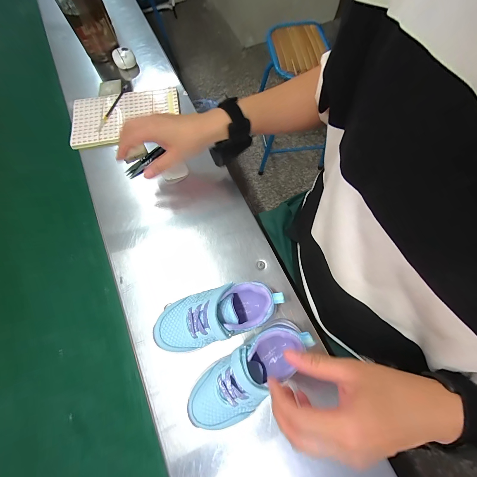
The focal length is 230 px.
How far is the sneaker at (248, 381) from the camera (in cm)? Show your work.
Opposite edges: (193, 425), (298, 327)
Actual size across the line of sight ≈ 17.0 cm
Apparent size = √((298 - 193)² + (425 - 327)²) = 144 px
Distance = focal length × actual size / apparent size = 230 × 17.0 / 144 = 27.2 cm
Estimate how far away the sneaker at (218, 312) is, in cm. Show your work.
Opposite edges: (153, 338), (282, 292)
Actual size across the line of sight ≈ 17.6 cm
Apparent size = √((282 - 153)² + (338 - 292)²) = 137 px
Distance = focal length × actual size / apparent size = 230 × 17.6 / 137 = 29.5 cm
